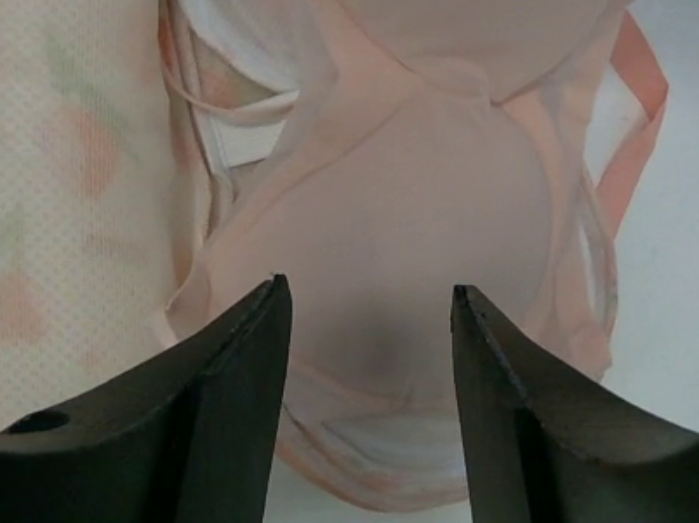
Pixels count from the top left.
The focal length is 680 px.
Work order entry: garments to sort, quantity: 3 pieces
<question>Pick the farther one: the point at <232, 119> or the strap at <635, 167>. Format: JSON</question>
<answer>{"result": "strap at <635, 167>"}</answer>
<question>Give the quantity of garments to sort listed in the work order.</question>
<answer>The work order lists 3 pieces to sort.</answer>
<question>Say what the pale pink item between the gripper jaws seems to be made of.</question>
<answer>It seems to be made of a smooth, soft fabric.</answer>
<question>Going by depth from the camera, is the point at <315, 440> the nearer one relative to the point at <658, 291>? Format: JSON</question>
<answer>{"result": true}</answer>
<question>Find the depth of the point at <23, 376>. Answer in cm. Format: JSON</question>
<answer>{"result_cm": 21.6}</answer>
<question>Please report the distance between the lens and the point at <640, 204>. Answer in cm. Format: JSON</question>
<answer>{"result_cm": 33.7}</answer>
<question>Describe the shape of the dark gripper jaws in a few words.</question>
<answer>Tapered, narrowing towards the tips</answer>
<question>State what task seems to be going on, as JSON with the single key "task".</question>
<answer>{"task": "picking up a pale pink fabric garment"}</answer>
